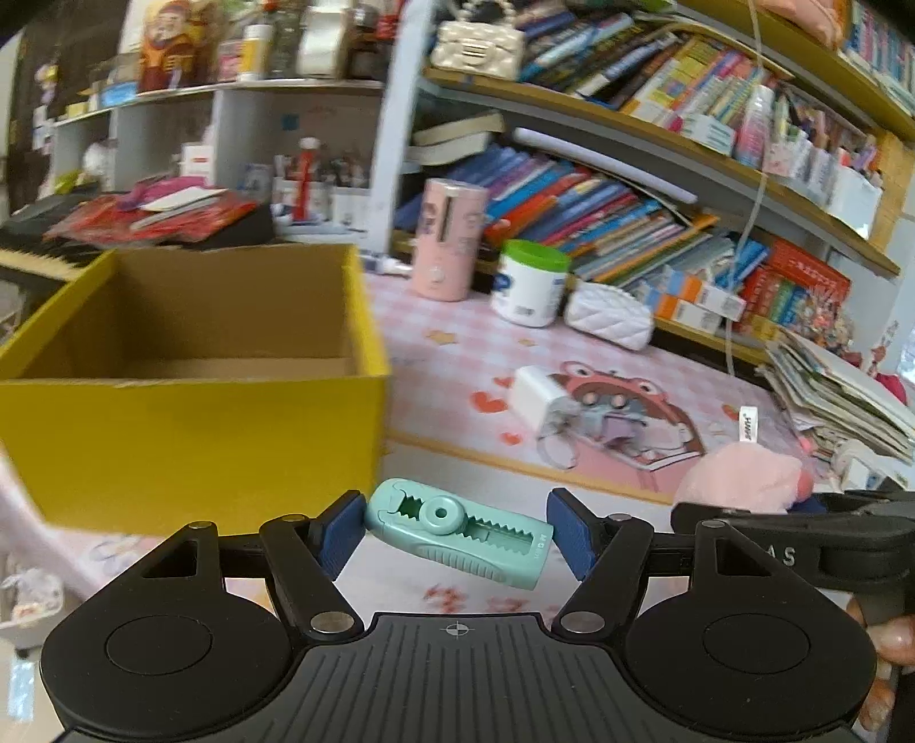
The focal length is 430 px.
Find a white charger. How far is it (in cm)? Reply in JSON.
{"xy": [538, 398], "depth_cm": 37.2}
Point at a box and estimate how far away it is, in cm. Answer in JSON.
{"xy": [681, 284], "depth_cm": 62.0}
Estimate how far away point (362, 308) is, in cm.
25.2
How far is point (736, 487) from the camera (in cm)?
18.2
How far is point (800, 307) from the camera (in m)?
0.599
